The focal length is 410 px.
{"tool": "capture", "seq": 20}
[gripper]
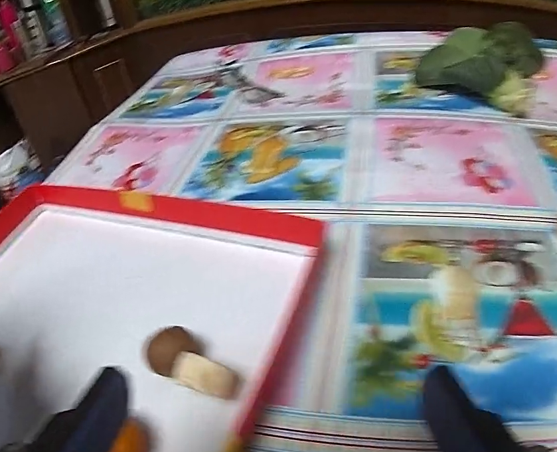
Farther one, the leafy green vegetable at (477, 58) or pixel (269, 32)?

pixel (269, 32)

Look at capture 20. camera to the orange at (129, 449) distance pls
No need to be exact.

134 mm

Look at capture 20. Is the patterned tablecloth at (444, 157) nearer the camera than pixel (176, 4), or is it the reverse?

the patterned tablecloth at (444, 157)

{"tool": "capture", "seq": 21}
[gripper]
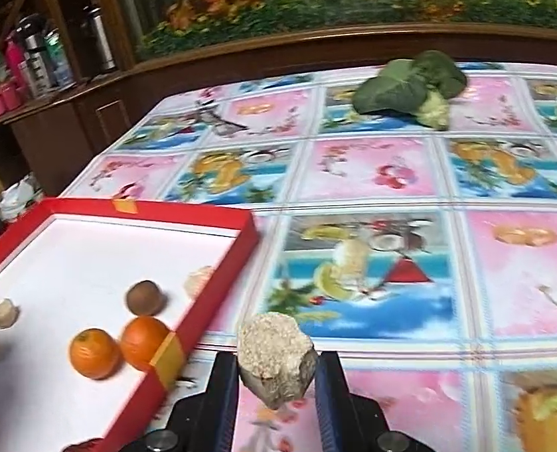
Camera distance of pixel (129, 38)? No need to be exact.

1312 mm

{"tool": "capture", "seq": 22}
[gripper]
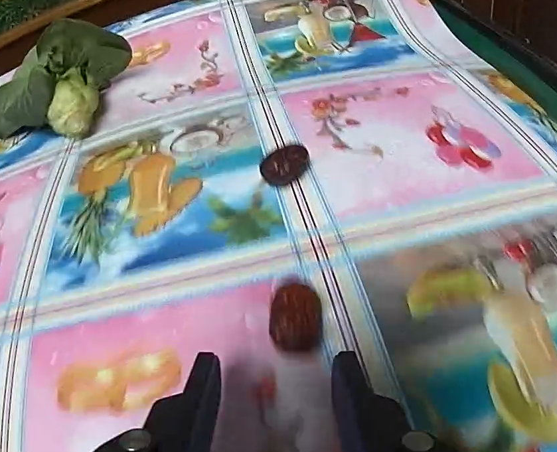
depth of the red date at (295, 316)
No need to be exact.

128 mm

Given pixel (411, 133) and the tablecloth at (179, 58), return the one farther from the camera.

the tablecloth at (179, 58)

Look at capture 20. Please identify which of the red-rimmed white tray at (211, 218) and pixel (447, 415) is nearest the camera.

pixel (447, 415)

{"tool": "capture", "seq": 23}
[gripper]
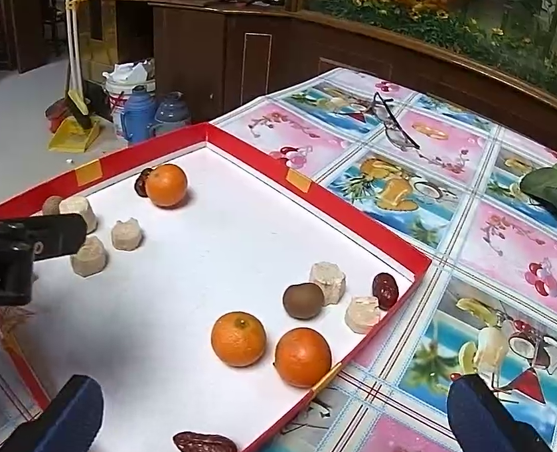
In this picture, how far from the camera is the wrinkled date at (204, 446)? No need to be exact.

173 mm

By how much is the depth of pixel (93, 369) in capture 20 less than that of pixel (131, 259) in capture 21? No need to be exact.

129 mm

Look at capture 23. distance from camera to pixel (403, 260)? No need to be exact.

294 mm

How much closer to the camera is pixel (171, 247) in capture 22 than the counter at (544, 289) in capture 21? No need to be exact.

42 mm

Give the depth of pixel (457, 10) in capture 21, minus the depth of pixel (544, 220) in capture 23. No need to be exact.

652 mm

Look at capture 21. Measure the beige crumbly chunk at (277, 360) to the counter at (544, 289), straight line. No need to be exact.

201 mm

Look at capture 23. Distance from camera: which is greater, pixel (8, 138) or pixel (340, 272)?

pixel (8, 138)

